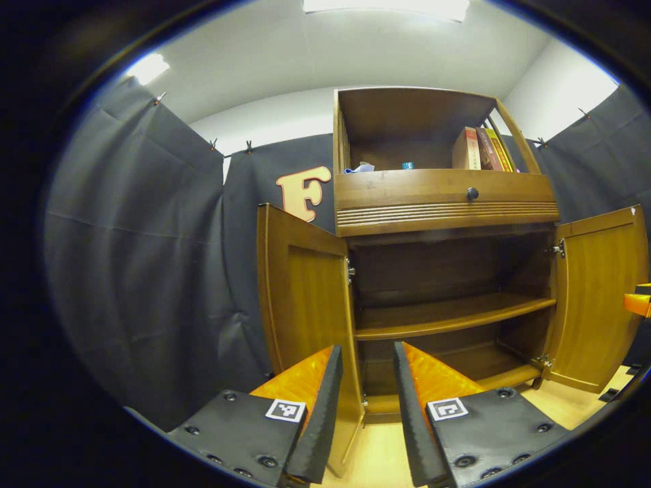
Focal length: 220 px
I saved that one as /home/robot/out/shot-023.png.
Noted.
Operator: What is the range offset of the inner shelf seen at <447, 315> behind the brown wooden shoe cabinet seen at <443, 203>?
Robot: ~6.3 cm
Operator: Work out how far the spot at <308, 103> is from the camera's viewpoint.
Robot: ~139.8 cm
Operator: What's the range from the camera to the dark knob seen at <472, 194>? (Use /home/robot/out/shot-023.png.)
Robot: ~38.0 cm
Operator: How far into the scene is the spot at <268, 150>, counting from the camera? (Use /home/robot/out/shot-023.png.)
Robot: ~125.7 cm
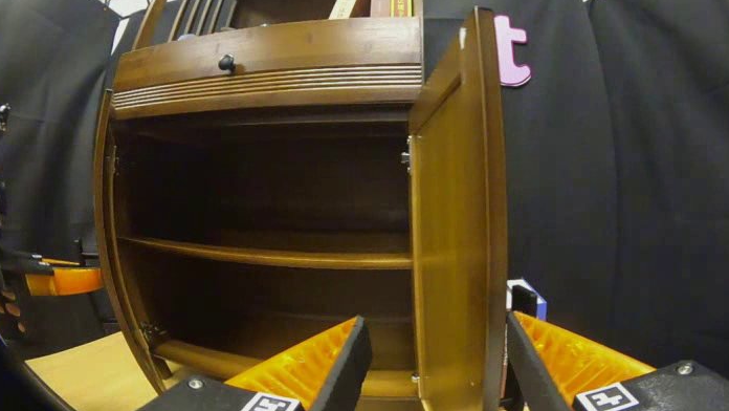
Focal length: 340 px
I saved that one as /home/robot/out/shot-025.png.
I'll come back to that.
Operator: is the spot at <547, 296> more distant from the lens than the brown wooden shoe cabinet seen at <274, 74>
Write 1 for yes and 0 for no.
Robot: 1
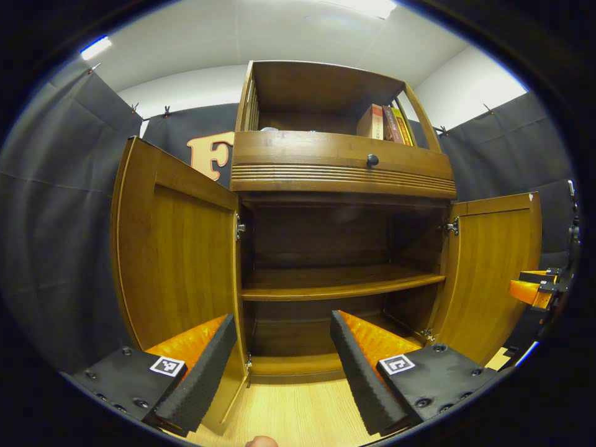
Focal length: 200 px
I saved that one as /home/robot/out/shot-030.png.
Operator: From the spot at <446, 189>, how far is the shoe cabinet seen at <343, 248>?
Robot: ~46.1 cm
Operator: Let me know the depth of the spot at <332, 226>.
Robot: ~75.4 cm
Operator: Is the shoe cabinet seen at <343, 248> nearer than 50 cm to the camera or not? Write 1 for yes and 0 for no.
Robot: 0
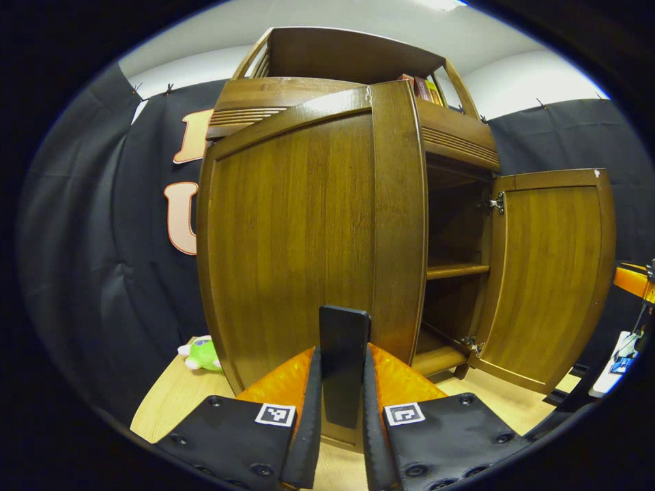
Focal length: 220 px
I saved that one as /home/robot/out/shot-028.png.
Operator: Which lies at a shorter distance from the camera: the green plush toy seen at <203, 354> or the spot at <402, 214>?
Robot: the spot at <402, 214>
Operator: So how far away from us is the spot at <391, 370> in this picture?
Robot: ~9.5 cm
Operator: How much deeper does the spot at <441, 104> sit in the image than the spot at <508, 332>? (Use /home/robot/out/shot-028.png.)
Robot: ~17.3 cm
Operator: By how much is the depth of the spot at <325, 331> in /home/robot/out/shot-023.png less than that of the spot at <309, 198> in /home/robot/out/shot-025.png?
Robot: 51.6 cm
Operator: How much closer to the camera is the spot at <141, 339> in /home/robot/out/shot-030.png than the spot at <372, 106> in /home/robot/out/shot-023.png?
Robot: 59.1 cm
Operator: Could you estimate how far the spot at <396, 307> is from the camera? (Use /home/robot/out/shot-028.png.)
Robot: ~13.6 cm
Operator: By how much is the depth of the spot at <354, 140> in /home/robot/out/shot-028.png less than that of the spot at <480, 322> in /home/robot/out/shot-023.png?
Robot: 21.3 cm
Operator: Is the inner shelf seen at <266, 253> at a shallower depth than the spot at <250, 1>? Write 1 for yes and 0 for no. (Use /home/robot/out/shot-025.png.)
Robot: 1
